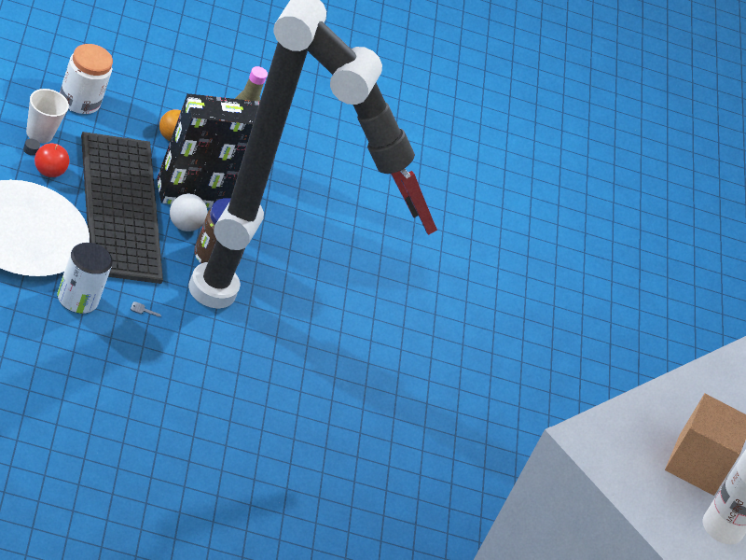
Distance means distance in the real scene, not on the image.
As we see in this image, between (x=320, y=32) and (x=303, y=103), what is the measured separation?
0.889m

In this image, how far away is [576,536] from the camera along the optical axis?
3.594 metres

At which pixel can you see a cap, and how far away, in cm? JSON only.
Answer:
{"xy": [31, 147], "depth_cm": 482.5}

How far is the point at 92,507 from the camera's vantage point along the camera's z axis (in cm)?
430.4

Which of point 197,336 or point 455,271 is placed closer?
point 197,336

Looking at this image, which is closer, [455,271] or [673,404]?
[673,404]

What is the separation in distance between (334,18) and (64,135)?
2.461 feet

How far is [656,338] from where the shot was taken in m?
5.024

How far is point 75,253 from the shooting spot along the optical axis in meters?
4.537

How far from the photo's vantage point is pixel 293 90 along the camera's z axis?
4.389m

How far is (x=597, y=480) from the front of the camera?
3543mm

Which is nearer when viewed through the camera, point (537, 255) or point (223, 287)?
point (223, 287)

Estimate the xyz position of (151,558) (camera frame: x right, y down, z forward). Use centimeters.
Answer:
(-35.9, 45.1, 426.8)

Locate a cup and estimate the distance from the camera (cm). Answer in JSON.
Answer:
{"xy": [45, 114], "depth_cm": 480.2}

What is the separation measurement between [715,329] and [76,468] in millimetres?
1389

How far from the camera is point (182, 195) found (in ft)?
15.738

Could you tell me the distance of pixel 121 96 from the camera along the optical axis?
502.3 centimetres

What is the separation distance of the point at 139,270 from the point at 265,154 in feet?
1.224

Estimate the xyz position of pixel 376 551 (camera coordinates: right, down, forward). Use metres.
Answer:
(0.005, 0.455, 4.430)
